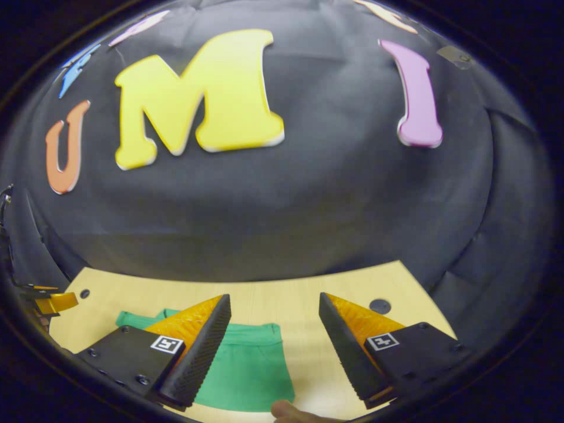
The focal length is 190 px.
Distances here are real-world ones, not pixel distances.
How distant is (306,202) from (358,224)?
5.23 inches

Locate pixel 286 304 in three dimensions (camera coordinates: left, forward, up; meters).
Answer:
(-0.012, 0.375, -0.233)

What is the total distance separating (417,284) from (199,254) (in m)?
0.554

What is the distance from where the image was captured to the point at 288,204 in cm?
34.3

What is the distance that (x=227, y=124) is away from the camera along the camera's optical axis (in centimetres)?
27.7

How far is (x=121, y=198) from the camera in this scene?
0.309 m

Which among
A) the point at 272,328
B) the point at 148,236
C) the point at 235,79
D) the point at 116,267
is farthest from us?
the point at 116,267

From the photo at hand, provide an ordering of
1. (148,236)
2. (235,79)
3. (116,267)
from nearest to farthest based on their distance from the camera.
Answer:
(235,79), (148,236), (116,267)

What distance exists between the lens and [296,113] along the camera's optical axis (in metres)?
0.275

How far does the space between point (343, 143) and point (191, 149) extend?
0.267 metres

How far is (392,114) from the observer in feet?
0.876

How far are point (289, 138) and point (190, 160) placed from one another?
0.589 ft

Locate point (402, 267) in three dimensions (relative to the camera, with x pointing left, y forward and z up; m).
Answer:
(-0.346, 0.437, -0.175)

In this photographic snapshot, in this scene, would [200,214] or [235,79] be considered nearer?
[235,79]

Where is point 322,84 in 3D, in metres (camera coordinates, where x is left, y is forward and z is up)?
(-0.075, 0.250, 0.251)

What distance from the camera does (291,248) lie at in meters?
0.398

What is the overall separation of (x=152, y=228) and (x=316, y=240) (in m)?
0.363

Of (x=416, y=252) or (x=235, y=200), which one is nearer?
(x=235, y=200)

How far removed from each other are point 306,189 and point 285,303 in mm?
282

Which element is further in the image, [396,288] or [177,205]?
[396,288]

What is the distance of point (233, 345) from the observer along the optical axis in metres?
0.264

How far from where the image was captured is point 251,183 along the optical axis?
32.2cm

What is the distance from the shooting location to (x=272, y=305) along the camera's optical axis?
372 mm
